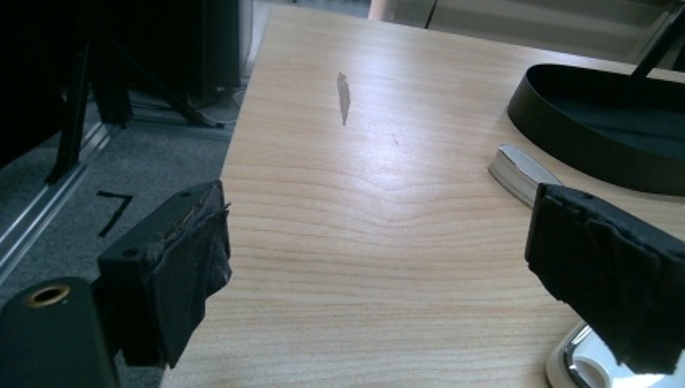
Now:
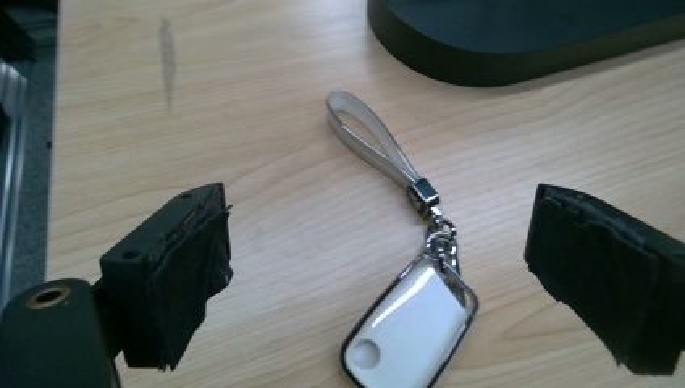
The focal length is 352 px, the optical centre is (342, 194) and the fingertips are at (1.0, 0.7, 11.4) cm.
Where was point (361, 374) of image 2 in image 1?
out of view
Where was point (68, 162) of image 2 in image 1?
[251, 130]
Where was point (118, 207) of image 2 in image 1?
[293, 173]
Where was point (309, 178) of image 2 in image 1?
[478, 205]
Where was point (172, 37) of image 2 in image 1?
[347, 85]
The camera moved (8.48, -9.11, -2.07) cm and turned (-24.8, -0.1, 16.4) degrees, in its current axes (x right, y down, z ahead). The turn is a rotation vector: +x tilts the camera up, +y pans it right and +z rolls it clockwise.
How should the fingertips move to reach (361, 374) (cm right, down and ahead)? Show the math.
Match in image 1: out of view, so can't triangulate
Estimated depth ≈ 15.1 cm
Right of the camera = (x − centre x) × depth ÷ focal length = (361 − 342) × 15.1 ÷ 352 = 0.8 cm
Down from the camera = (y − centre y) × depth ÷ focal length = (374 − 194) × 15.1 ÷ 352 = 7.7 cm
From the fingertips = (right, down, depth) − fingertips = (0.8, 7.7, 15.1) − (1.0, 0.7, 11.4) = (-0.2, 7.0, 3.7) cm
Would closing now pinch that exact spot? no
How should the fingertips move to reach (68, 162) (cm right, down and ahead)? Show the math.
Match in image 1: (251, 130)
Lens distortion: small
With the camera's turn undone = (251, 130) rotated by (24.8, 0.1, -16.4) degrees = (194, -14)
Disparity in y = -14 − 162 = -176 px
Pixels from centre = -14 − 194 = -208 px
Depth = (focal length × move down − pixels from centre × move ahead) ÷ disparity = (352 × (-9.11) − (-208) × (-2.07)) ÷ (-176) = (-3206.72 − 430.56) ÷ (-176) = -3637.28 ÷ (-176) = 20.7 cm
Right of the camera ≈ -16.3 cm
Down from the camera ≈ -1.9 cm
From the fingertips = (right, down, depth) − fingertips = (-16.3, -1.9, 20.7) − (1.0, 0.7, 11.4) = (-17.3, -2.6, 9.3) cm
Would closing now pinch that exact spot? no
